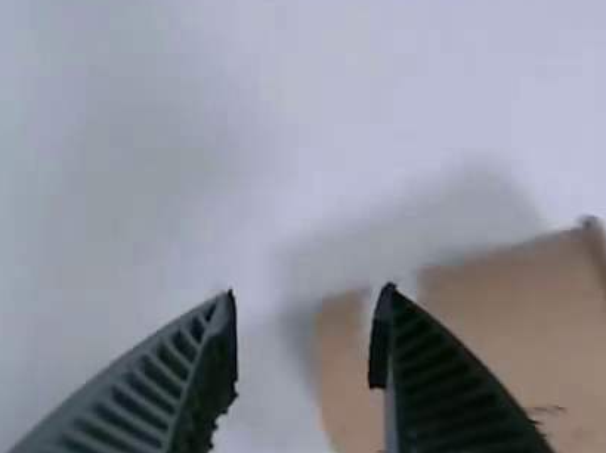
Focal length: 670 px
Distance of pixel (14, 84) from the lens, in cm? 26.3cm
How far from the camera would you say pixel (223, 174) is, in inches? 9.8in
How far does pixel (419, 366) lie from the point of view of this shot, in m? 0.111m
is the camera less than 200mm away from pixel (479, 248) no
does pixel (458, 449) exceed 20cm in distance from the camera no
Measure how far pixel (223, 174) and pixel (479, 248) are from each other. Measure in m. 0.095m
